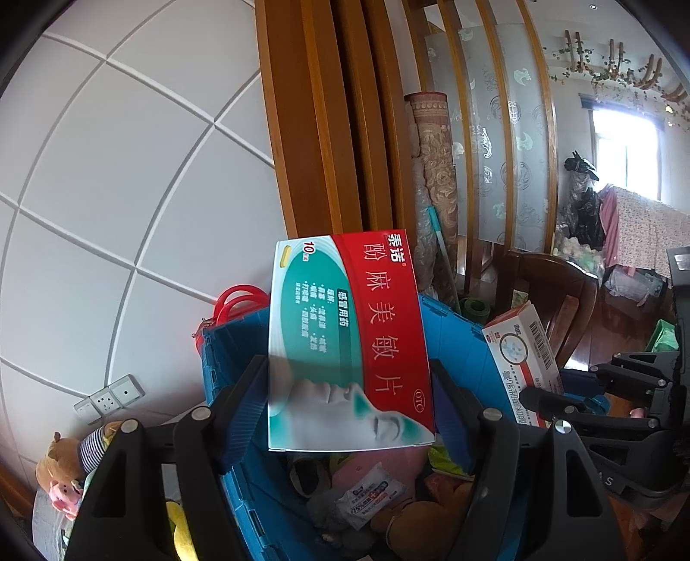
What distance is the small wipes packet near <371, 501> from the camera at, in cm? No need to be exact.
Approximately 32 centimeters.

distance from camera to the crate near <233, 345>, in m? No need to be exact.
Approximately 0.52 meters.

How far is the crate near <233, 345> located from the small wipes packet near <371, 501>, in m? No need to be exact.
Approximately 0.40 meters.

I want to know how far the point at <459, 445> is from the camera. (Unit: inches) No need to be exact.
Approximately 3 inches.

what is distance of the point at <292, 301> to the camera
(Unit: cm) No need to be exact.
Approximately 12 centimeters.

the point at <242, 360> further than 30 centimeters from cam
Yes.

